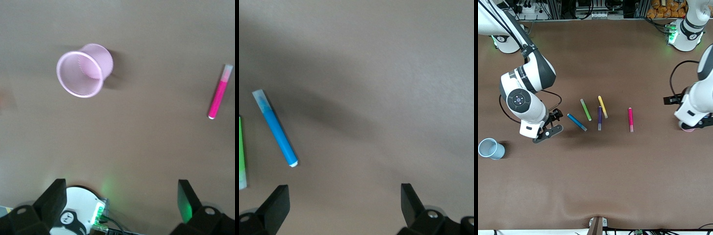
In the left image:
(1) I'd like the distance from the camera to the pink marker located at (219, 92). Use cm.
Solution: ~41 cm.
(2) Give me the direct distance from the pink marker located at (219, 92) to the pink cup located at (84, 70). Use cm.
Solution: ~31 cm.
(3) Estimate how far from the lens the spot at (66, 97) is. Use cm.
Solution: ~51 cm.
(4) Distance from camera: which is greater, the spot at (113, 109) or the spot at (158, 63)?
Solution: The spot at (113, 109).
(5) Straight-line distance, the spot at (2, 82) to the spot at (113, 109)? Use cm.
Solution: ~31 cm.
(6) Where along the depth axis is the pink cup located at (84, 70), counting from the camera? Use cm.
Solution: ~46 cm.
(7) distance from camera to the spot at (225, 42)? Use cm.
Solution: ~37 cm.
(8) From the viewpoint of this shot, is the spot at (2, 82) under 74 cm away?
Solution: Yes.
